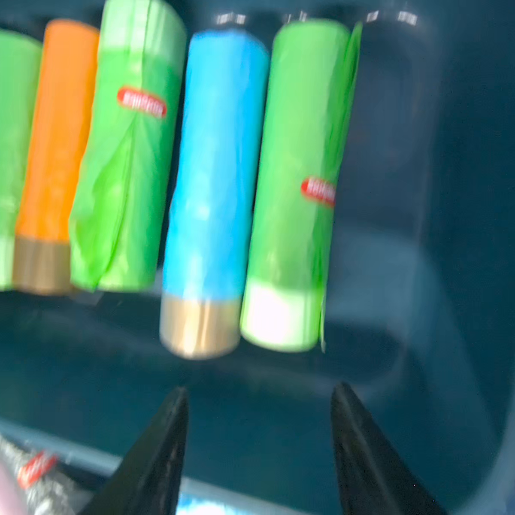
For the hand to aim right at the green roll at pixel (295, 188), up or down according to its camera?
Up.

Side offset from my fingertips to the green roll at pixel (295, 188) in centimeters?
1.7 centimeters to the right.

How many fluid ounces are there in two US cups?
There are 16 US fluid ounces in two US cups.

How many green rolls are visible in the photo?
Three green rolls are visible, one of them only partly.

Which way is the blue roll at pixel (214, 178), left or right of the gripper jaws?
Left.

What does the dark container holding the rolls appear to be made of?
The dark container appears to be made of plastic.

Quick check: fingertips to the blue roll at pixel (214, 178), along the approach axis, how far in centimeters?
7.5 centimeters.

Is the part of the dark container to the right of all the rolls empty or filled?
Empty

